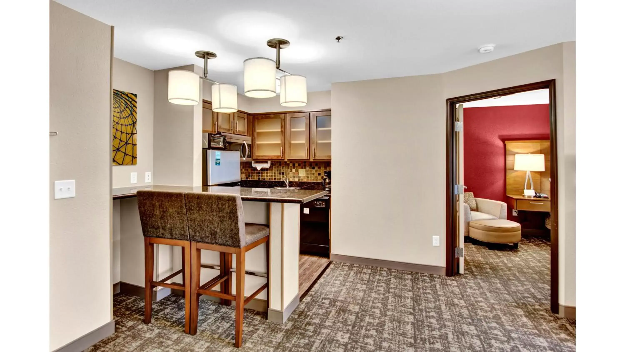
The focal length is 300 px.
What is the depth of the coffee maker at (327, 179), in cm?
434.4
